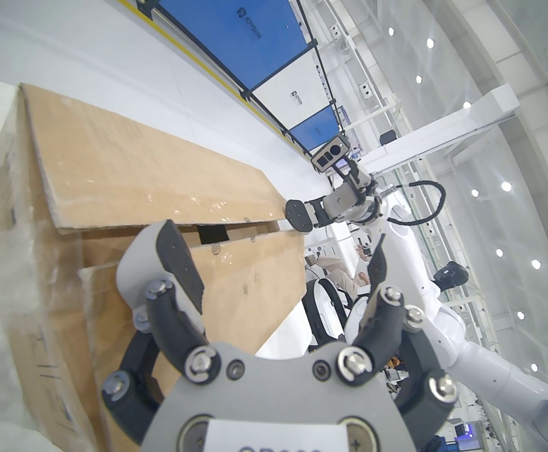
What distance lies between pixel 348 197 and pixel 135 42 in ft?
6.47

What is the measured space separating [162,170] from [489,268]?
8587mm

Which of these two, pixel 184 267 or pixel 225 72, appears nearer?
pixel 184 267

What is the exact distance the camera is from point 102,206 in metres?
0.10

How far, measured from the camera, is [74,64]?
2.962 ft

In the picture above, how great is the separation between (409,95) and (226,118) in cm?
623.0

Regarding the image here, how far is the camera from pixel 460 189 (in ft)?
20.05

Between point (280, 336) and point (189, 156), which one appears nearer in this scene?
point (189, 156)

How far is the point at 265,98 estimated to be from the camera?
303.2cm

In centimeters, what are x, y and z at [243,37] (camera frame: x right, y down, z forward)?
(-38.7, -199.0, 205.3)

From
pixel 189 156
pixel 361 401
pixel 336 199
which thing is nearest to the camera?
pixel 361 401

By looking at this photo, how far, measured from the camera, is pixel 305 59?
2.59 metres

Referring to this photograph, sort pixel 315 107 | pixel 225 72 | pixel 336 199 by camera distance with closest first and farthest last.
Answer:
1. pixel 336 199
2. pixel 225 72
3. pixel 315 107

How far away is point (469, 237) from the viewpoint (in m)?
6.01

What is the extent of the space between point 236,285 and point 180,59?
238.0 centimetres

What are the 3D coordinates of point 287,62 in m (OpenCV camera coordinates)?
(0.101, -2.104, 2.552)

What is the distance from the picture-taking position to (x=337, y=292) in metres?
2.11

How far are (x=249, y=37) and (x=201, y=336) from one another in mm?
2878

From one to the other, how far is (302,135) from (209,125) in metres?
2.93

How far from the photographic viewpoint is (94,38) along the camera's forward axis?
1.04m

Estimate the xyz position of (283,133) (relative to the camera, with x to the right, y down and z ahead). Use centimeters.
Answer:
(8.1, -185.4, 406.9)

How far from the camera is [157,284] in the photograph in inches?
3.03

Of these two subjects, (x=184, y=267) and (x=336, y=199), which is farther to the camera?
(x=336, y=199)
